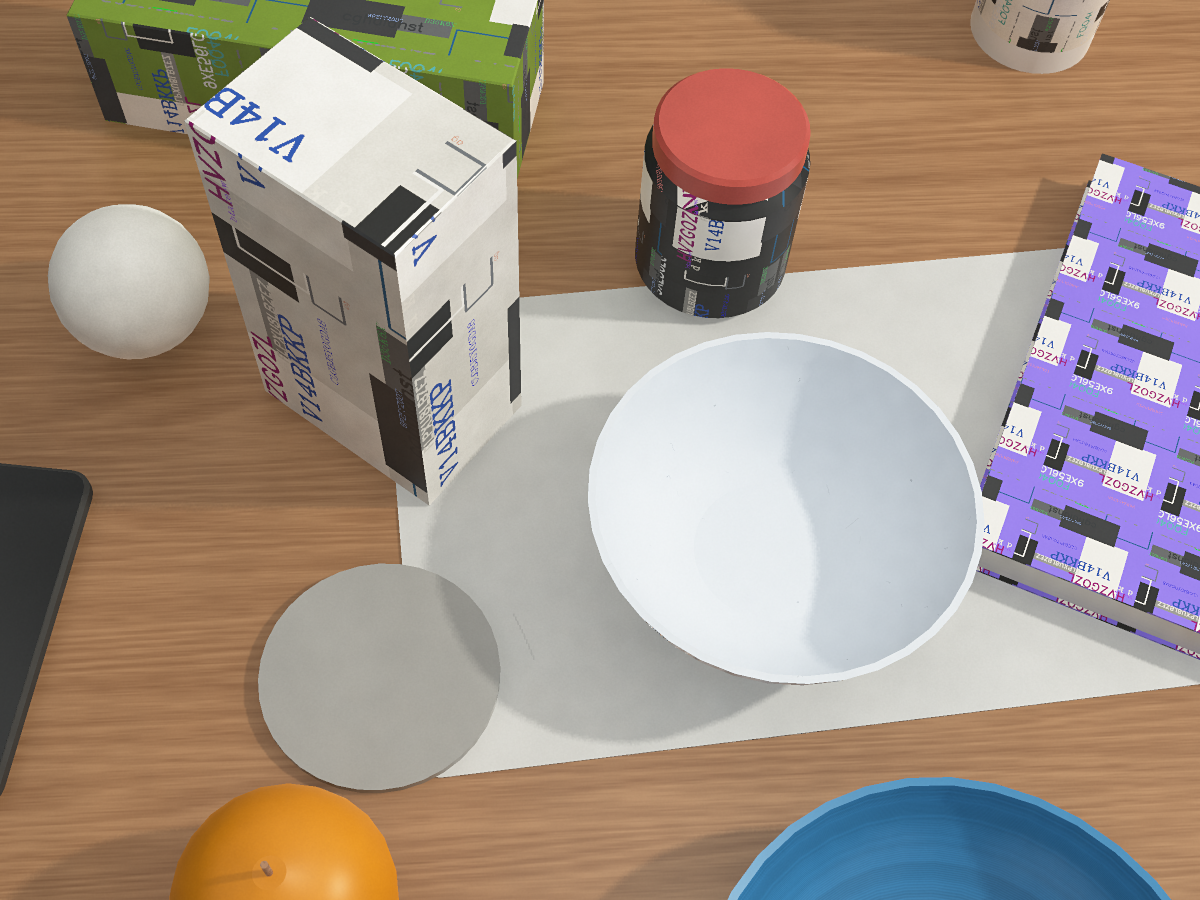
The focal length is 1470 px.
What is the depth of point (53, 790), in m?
0.558
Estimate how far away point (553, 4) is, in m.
0.776
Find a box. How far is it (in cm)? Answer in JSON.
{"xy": [369, 252], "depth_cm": 48.2}
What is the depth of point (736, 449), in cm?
63.1
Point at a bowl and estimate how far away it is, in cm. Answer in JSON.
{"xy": [786, 508], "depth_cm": 62.4}
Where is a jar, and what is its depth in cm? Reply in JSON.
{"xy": [721, 192], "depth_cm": 59.9}
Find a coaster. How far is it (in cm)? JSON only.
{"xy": [379, 678], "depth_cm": 57.9}
